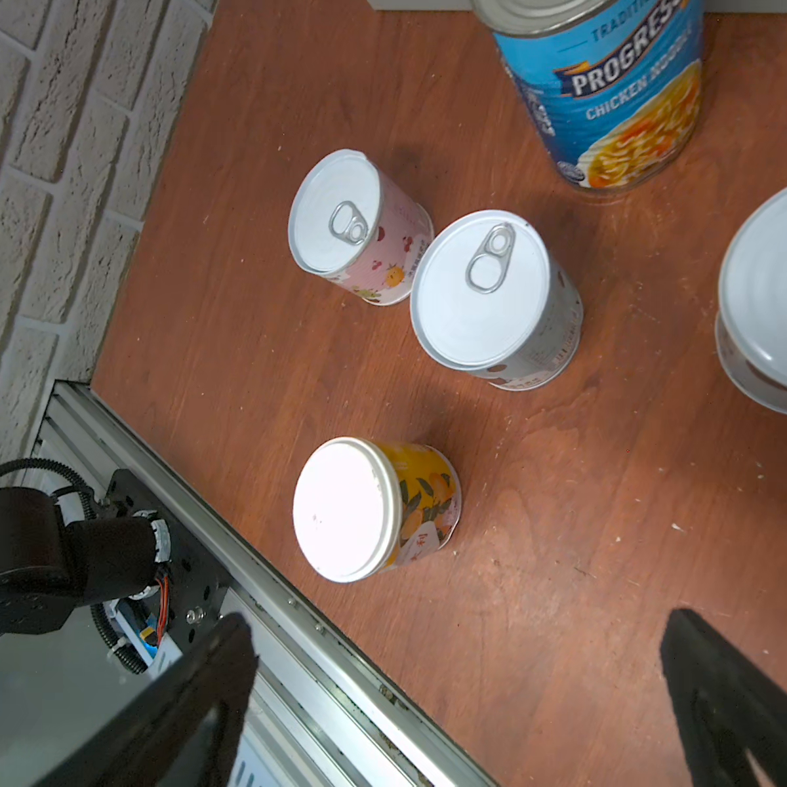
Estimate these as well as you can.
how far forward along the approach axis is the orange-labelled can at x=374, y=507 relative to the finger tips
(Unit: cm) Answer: ~10.2 cm
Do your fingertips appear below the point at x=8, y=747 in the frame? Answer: no
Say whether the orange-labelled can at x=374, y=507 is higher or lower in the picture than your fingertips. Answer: higher
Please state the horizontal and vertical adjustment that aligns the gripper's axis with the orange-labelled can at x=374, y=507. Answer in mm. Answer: left: 37 mm, down: 56 mm
